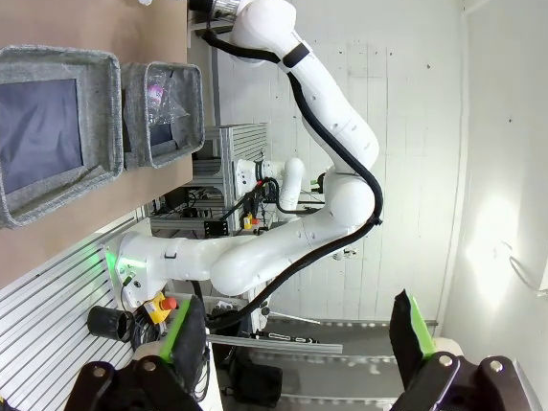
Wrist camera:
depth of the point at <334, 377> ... 10.8 feet
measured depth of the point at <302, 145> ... 11.7 feet
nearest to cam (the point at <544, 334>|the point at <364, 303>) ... the point at <544, 334>
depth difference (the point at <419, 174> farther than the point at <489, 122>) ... 2.7 feet
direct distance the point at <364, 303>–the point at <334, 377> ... 3.3 feet
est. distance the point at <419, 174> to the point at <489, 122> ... 3.2 feet
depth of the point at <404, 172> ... 11.2 feet
